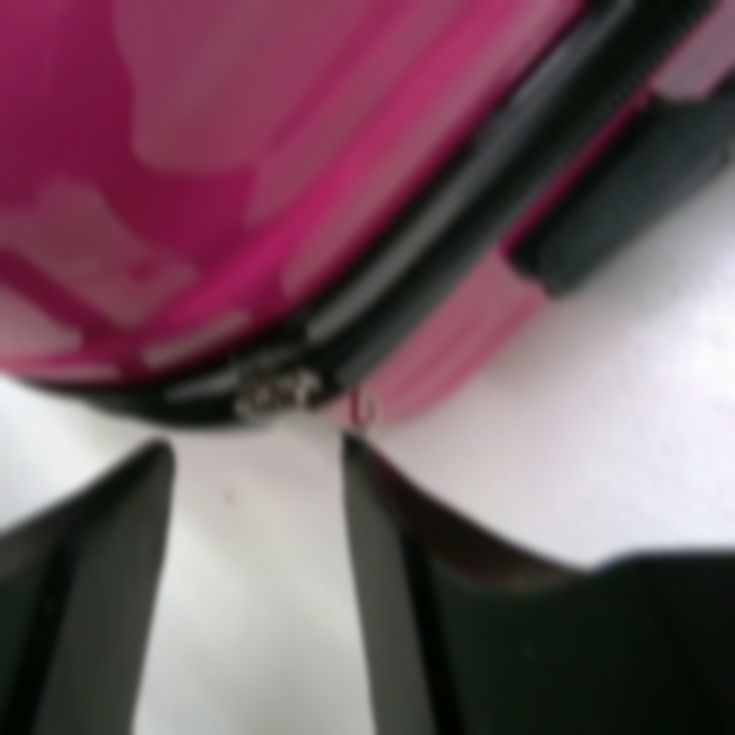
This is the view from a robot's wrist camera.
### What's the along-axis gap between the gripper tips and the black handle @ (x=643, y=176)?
27 millimetres

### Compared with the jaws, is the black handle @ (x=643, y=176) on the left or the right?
right

